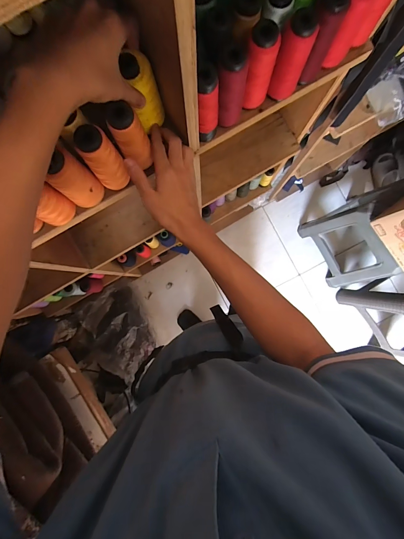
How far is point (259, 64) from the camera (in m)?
0.346
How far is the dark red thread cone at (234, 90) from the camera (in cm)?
36.4
